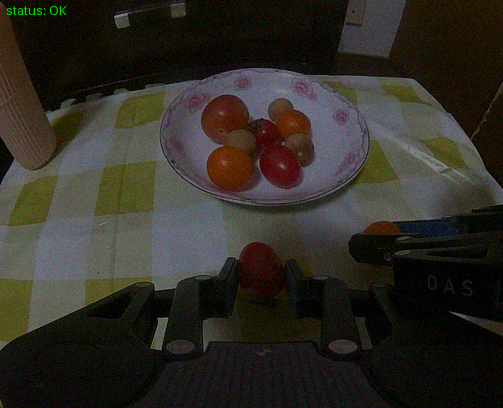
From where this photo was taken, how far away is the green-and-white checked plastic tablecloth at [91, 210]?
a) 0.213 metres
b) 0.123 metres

a) 0.213 metres

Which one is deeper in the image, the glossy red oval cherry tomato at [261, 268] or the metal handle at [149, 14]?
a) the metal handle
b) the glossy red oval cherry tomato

a) the metal handle

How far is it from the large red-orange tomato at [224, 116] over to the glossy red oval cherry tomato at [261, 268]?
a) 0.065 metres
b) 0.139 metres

b) 0.139 metres

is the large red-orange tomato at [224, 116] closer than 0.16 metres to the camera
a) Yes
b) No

b) No

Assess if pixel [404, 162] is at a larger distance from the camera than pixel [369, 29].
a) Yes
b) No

b) No

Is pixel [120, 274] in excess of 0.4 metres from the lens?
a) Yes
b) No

b) No

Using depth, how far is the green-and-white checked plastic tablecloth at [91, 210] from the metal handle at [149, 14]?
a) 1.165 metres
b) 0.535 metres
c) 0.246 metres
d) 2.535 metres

c) 0.246 metres

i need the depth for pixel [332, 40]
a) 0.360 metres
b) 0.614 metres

a) 0.360 metres

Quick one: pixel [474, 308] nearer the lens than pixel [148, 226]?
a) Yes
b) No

a) Yes

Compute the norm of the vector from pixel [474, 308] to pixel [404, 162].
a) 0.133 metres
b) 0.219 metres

b) 0.219 metres

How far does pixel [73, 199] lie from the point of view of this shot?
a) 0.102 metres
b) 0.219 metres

b) 0.219 metres

